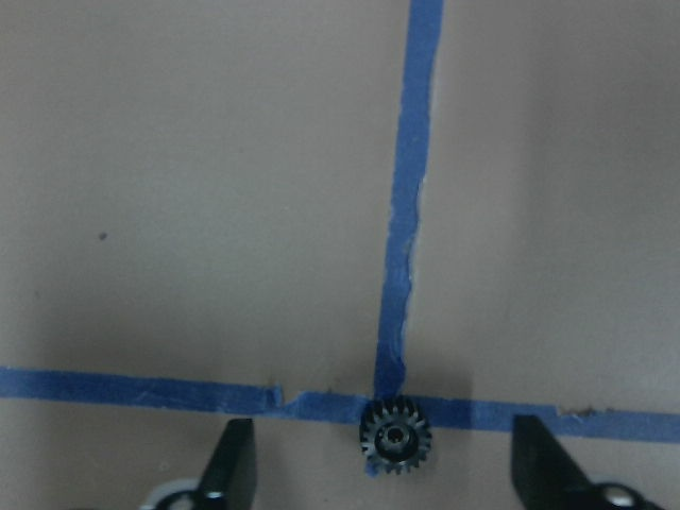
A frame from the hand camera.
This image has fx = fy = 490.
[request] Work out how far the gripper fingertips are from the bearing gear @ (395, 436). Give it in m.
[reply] 0.008m.
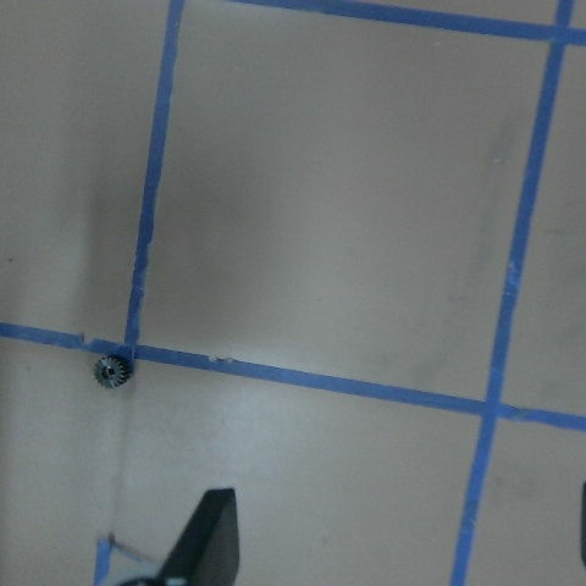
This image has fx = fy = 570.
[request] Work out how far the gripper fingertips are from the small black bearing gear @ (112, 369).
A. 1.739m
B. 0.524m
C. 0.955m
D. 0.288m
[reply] D.
